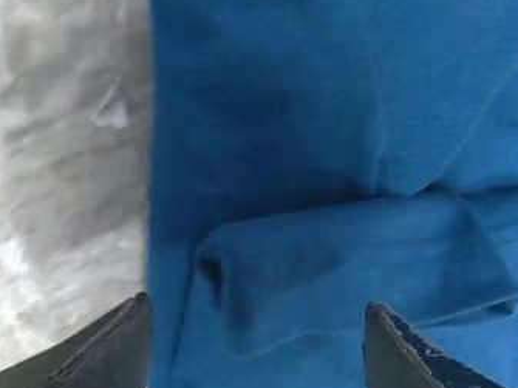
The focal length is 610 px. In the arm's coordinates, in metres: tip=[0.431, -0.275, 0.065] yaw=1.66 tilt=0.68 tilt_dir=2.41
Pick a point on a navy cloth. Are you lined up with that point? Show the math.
Navy cloth: pixel (398, 45)
Where the gripper would land, going straight down: (231, 289)
Offset right in the image: about 0.061 m
Offset up in the image: about 0.057 m
Image right, in the arm's axes = (cos(yaw), sin(yaw)) = (cos(1.66), sin(1.66)) = (-0.089, 0.996)
Image up, in the arm's axes = (-sin(yaw), cos(yaw)) = (-0.996, -0.089)
Move = offset right * image right + offset up * image up = 0.061 * (-0.089, 0.996) + 0.057 * (-0.996, -0.089) = (-0.062, 0.056) m
New position = tip + move = (0.431, -0.275) + (-0.062, 0.056) = (0.369, -0.219) m
Distance to move = sqrt((-0.062)^2 + 0.056^2) = 0.084 m
Lined up (within 0.02 m)? 0.084 >= 0.02, so no
